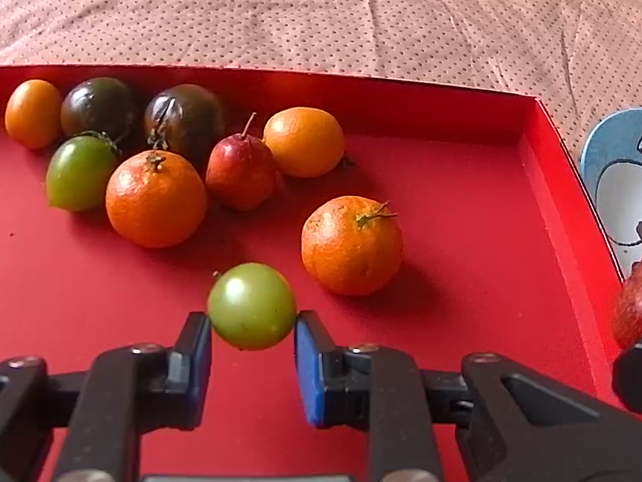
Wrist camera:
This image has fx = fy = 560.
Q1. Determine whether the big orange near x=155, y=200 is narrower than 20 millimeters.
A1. No

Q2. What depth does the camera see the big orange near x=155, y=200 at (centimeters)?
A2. 20.8

